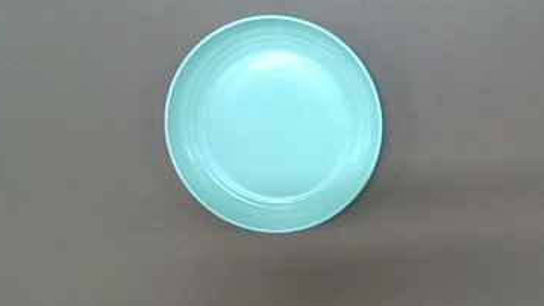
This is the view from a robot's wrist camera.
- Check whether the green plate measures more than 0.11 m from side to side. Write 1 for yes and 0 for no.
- 1
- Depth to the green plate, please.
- 0.547 m
